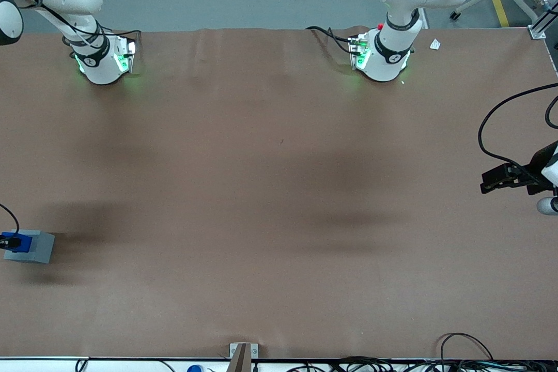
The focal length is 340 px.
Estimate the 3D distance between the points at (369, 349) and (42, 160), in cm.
121.0
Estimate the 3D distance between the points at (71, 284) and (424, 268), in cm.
107.7
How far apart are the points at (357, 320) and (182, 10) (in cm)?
239.8
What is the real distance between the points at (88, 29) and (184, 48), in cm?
37.4
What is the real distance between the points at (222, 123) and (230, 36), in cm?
38.7
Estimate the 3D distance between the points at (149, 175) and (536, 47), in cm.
155.6
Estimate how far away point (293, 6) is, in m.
2.471
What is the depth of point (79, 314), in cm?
100.7
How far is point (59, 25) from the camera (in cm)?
104.5
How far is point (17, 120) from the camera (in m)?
1.248
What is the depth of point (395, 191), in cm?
112.1
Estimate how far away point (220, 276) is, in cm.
104.1
